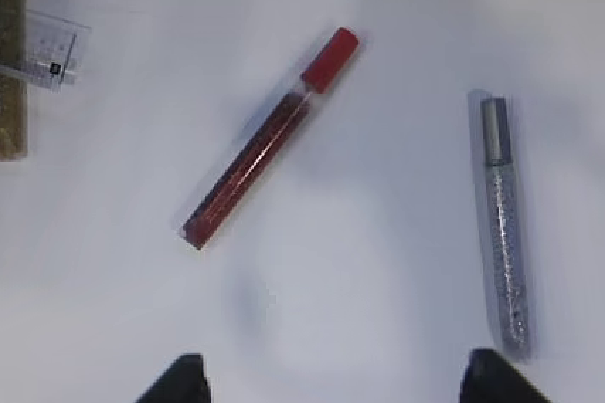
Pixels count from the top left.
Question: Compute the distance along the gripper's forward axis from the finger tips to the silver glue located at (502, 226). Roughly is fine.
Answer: 0.21 m.

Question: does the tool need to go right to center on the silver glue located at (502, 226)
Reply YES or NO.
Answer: YES.

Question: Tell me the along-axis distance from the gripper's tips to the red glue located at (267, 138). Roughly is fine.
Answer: 0.23 m.

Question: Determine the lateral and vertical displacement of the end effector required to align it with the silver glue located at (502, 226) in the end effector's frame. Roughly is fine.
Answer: 0.09 m right, 0.07 m down.

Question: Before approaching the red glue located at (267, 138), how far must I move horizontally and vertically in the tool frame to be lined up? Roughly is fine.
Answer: 0.03 m left, 0.03 m down.

